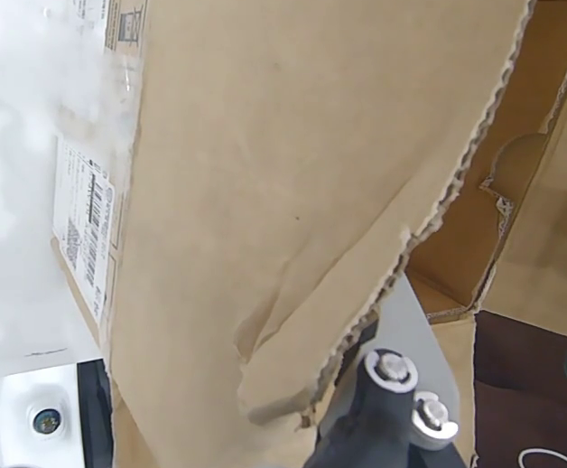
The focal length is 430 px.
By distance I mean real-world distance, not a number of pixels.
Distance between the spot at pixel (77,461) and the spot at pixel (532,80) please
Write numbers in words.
Eighty-three centimetres

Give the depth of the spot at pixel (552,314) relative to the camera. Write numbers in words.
Forty centimetres

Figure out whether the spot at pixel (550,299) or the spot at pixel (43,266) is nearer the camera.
The spot at pixel (43,266)

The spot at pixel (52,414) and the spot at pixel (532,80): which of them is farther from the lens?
The spot at pixel (52,414)

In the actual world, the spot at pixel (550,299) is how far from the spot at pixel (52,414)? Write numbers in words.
Sixty-eight centimetres

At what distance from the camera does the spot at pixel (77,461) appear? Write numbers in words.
Seventy-two centimetres

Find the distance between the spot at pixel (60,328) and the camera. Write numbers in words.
Thirty-four centimetres

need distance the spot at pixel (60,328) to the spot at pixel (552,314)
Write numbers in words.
Forty centimetres

